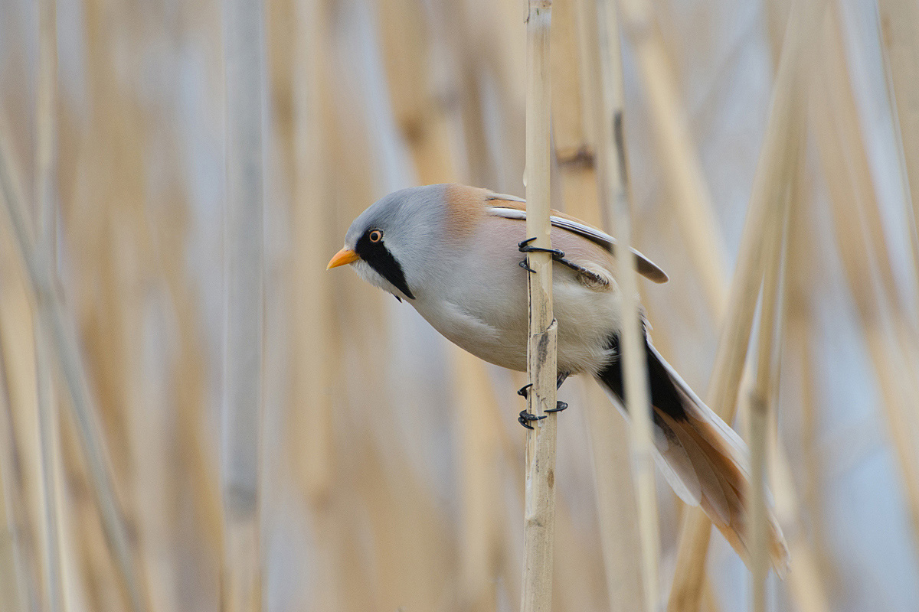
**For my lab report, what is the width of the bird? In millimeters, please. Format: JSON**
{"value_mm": 41}

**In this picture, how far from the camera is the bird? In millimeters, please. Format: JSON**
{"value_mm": 277}

